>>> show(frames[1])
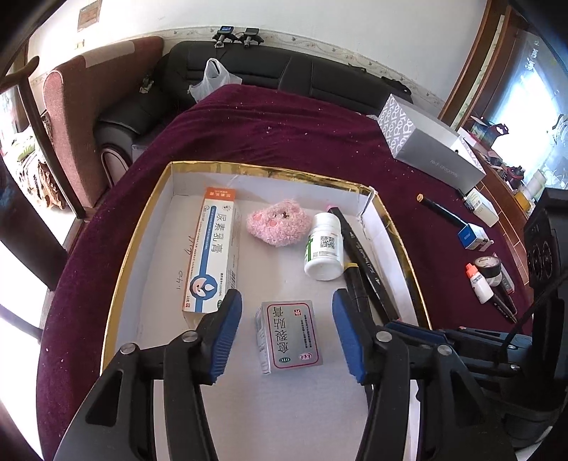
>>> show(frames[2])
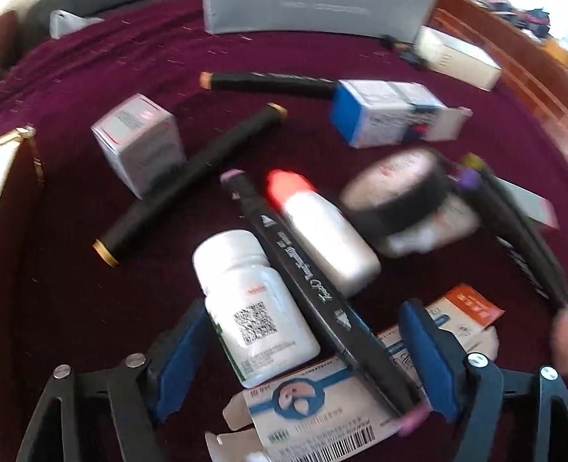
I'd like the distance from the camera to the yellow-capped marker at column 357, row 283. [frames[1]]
about 180 millimeters

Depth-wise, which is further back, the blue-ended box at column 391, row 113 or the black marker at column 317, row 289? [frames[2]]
the blue-ended box

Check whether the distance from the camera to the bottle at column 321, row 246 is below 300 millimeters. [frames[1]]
yes

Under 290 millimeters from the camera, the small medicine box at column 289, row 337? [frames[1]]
yes

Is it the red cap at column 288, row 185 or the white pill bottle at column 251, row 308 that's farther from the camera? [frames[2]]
the red cap

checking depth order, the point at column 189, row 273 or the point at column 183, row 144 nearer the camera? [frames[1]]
the point at column 189, row 273

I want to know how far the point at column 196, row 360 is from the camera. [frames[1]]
about 65 millimeters

